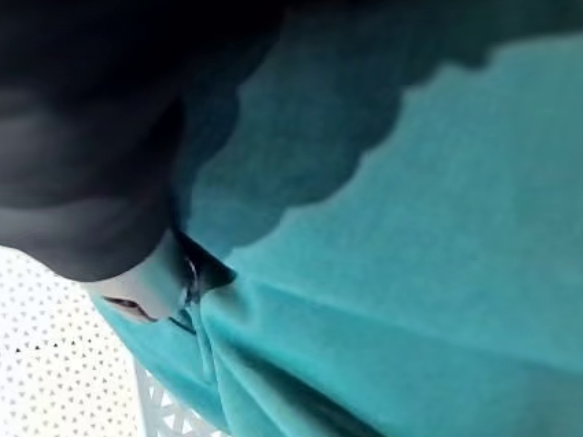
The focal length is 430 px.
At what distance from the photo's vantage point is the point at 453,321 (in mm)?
83

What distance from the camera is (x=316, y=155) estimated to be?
0.09m

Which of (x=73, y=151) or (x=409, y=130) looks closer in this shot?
(x=73, y=151)

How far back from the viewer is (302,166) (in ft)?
0.28

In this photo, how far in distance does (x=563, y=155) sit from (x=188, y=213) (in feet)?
0.21

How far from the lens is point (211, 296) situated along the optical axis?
9.4 centimetres

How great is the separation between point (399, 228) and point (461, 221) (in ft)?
0.04

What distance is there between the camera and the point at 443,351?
87 mm

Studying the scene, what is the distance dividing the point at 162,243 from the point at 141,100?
0.03 metres

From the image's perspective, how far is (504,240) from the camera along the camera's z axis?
84 millimetres

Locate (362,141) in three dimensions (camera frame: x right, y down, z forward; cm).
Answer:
(1.2, -1.3, 8.2)

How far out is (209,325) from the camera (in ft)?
0.31

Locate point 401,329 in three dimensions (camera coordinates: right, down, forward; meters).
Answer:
(0.021, 0.022, 0.087)

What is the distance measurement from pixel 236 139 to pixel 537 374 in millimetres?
71

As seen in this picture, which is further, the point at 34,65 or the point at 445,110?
the point at 445,110

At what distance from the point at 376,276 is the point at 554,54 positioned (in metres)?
0.04

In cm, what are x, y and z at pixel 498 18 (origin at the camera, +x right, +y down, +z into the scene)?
(3.2, -3.1, 7.9)

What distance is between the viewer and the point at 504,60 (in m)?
0.08

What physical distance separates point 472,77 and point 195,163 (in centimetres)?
4.9

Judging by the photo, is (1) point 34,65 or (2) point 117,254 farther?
(2) point 117,254

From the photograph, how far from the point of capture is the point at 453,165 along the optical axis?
8.2 centimetres
